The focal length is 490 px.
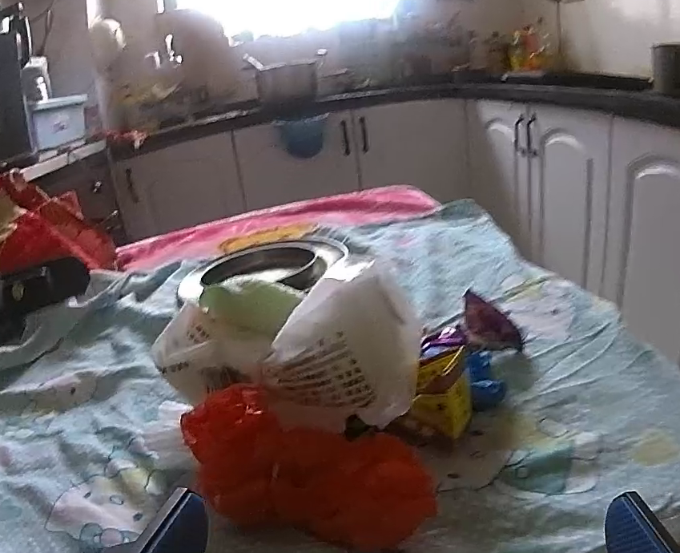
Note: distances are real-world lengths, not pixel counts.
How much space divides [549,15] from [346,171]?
3.985 feet

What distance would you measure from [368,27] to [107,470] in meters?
2.17

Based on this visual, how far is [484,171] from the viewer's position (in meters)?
1.66

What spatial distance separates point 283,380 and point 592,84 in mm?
1317

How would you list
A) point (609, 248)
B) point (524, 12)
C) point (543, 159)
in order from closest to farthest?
point (609, 248), point (543, 159), point (524, 12)

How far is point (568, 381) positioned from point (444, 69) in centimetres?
203.9

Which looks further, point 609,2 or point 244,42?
point 244,42

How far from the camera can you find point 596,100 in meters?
0.95

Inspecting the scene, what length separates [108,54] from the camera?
5.648 feet

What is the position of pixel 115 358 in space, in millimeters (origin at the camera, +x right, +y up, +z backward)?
(-227, -73, -452)

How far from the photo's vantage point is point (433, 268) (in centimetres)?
51.5

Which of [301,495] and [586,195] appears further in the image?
[586,195]

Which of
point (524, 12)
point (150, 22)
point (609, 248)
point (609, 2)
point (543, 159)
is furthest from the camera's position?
point (524, 12)

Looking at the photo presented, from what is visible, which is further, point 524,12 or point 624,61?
point 524,12

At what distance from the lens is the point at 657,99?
74.8 cm

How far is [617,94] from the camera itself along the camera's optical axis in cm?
86.5

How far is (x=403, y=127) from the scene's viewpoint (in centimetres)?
170.1

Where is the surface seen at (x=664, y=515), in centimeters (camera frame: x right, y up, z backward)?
(16.7, -12.0, -19.1)

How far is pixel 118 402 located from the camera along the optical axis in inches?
14.70

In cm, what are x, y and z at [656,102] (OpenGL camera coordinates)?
(57.8, 36.2, -75.5)

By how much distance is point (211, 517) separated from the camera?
248mm

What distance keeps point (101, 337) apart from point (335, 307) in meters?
0.38

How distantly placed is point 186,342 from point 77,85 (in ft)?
6.00
